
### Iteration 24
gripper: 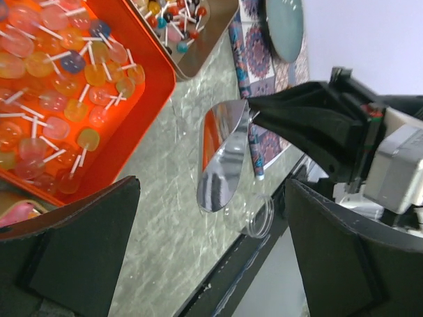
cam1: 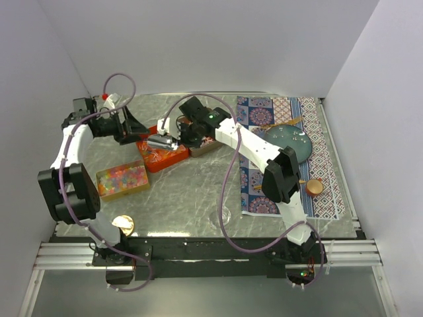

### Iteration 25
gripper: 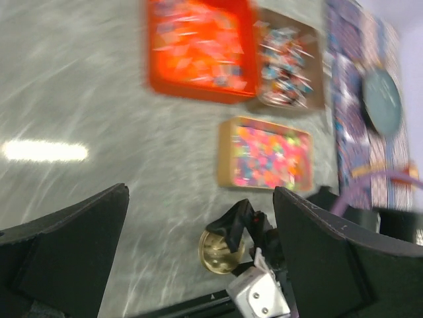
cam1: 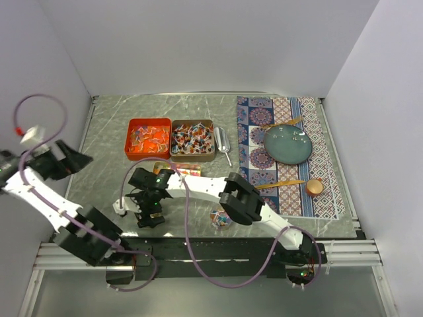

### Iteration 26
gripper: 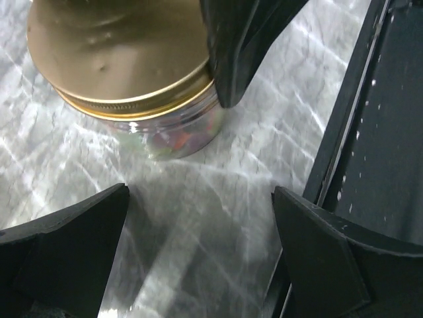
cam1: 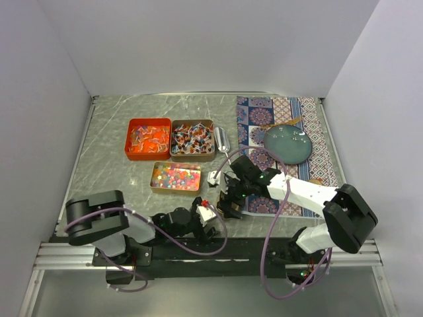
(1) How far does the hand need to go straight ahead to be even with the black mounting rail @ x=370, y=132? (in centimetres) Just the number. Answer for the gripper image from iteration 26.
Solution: 4
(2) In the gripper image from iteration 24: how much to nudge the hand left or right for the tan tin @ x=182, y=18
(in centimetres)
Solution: 5 to the left
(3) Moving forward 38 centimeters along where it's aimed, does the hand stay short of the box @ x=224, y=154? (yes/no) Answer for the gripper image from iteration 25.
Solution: no
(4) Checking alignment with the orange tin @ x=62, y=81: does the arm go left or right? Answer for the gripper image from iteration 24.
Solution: left
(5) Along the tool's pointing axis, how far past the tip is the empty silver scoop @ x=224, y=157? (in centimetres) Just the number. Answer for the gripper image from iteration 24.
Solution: 3
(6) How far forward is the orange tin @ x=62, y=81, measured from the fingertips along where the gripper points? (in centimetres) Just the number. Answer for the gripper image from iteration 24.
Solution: 14
